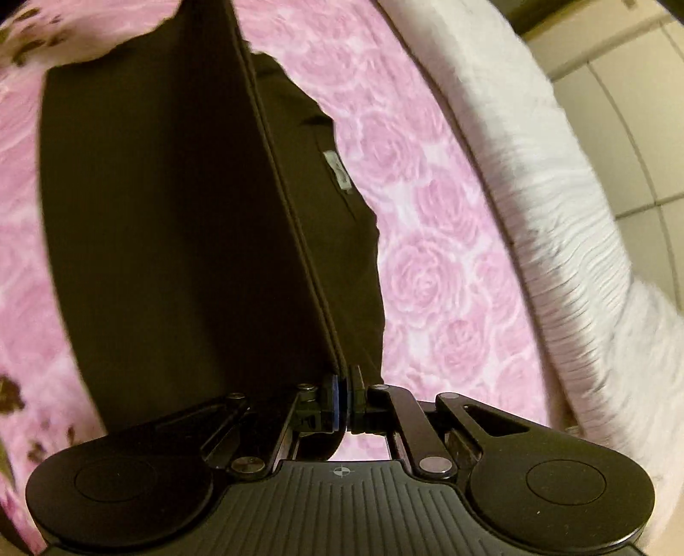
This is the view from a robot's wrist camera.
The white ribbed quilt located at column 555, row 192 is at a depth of 0.465 m.
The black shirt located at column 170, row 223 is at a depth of 0.236 m.
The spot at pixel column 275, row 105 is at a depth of 0.319 m.
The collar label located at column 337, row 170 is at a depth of 0.343 m.
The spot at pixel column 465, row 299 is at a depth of 0.435 m.
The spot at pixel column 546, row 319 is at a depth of 0.494 m.
